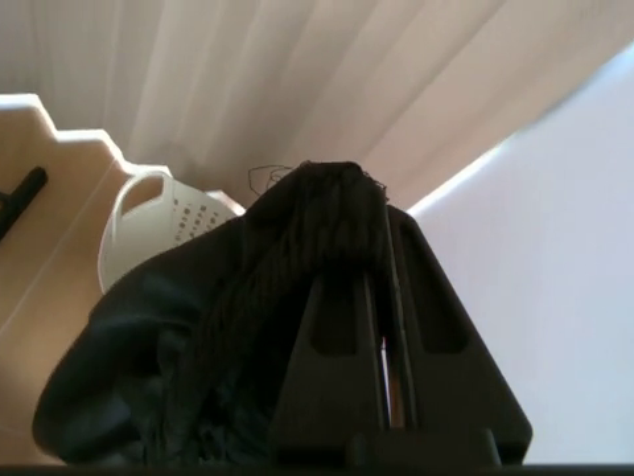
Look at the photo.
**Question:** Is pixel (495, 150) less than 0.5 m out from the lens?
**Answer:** No

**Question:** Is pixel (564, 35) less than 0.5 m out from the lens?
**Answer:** No

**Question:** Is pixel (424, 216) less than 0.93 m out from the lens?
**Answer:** No

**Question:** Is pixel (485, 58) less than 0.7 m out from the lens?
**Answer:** No

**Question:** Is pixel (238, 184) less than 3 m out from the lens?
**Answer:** Yes

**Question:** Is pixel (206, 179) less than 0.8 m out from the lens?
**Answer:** No

